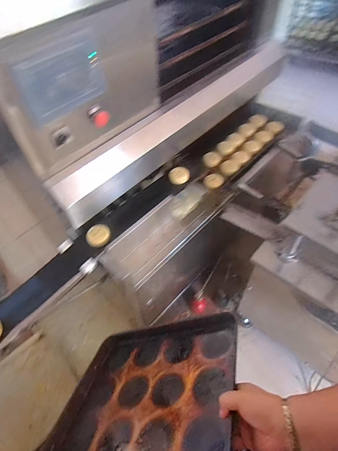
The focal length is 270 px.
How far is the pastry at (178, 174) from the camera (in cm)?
105.6
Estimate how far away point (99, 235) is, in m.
0.891
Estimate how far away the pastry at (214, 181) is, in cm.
112.4
